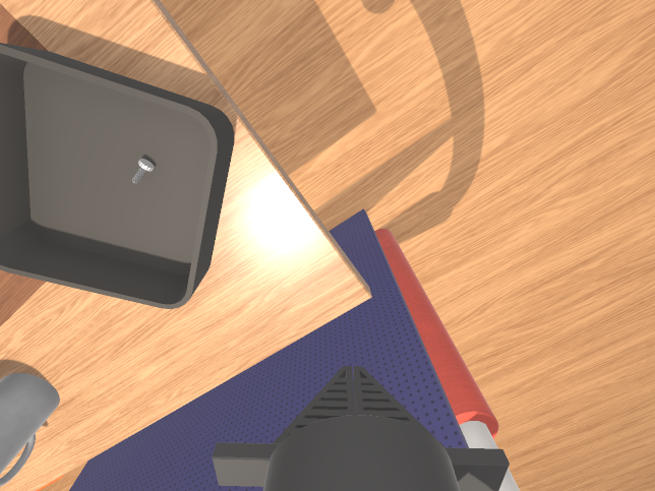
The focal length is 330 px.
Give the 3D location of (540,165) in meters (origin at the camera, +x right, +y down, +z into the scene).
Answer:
(0.716, -0.269, 1.124)

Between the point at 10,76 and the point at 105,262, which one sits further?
the point at 105,262

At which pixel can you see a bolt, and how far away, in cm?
(143,168), 33.5 cm

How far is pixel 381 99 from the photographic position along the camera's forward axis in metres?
1.030

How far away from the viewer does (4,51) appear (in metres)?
0.253

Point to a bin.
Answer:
[82, 171]

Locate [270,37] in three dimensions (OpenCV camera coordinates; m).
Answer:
(-0.163, -0.588, 0.959)

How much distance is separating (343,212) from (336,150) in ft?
0.694

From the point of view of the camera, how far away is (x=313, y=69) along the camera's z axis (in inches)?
39.12

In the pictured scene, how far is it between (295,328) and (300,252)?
0.112 m

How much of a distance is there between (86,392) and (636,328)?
1.925m

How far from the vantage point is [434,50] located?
3.225 feet

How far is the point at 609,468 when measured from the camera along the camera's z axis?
70.90 inches

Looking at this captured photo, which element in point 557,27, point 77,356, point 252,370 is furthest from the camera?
point 557,27

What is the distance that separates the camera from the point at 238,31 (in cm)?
95.1

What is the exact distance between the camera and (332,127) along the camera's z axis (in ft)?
3.473

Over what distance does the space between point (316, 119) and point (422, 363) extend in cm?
81.8

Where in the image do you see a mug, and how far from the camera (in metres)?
(3,429), 0.396 metres

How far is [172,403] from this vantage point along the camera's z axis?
0.487m

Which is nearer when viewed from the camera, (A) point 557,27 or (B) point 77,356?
(B) point 77,356
